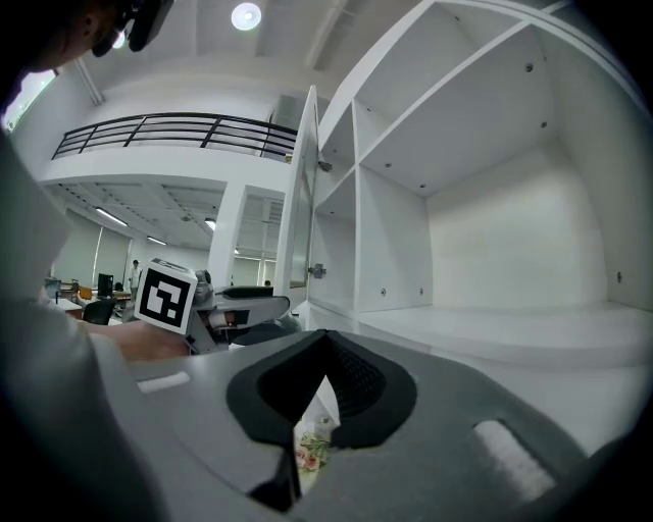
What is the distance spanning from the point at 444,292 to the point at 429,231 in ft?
0.531

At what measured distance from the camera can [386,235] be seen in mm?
297

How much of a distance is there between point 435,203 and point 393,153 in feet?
0.653

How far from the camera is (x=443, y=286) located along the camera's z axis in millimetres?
325

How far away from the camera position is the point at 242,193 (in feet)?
4.852

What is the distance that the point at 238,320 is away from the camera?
0.569 feet

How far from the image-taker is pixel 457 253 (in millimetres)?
301

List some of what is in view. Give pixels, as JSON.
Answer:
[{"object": "door", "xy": [303, 194]}]

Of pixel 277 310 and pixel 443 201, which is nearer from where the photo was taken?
pixel 277 310

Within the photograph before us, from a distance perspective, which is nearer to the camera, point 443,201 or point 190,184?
point 443,201

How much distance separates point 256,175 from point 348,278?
65.70 inches

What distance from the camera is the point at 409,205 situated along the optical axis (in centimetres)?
34.8

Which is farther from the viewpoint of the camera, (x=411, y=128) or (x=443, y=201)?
(x=443, y=201)

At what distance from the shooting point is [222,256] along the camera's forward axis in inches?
53.03

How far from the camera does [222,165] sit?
1.407 m

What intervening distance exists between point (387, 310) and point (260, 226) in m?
3.122

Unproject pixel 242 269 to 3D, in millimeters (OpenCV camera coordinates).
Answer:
(-2929, 407, 4925)

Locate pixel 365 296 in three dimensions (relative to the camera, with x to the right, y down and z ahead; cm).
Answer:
(6.6, 6.6, 25.7)
